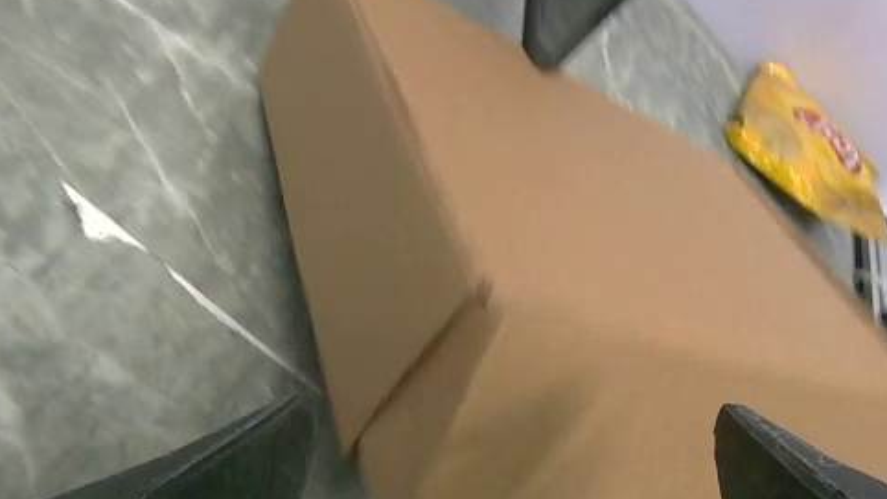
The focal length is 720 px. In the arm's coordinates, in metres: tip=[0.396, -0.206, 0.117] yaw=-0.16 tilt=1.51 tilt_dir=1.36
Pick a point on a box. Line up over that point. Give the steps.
Box: at (597, 291)
Where the gripper would land: (421, 472)
Offset right in the image ≈ 0.022 m
Offset up in the image ≈ 0.043 m
Image right, in the arm's axes = (cos(yaw), sin(yaw)) = (cos(-0.16), sin(-0.16)) = (0.987, -0.159)
Image up, in the arm's axes = (-sin(yaw), cos(yaw)) = (0.159, 0.987)
Move = offset right * image right + offset up * image up = 0.022 * (0.987, -0.159) + 0.043 * (0.159, 0.987) = (0.029, 0.039) m
Target = tip + move = (0.396, -0.206) + (0.029, 0.039) = (0.425, -0.167) m
Length of the move = sqrt(0.029^2 + 0.039^2) = 0.049 m
Already lined up (within 0.02 m)? 0.049 >= 0.02, so no
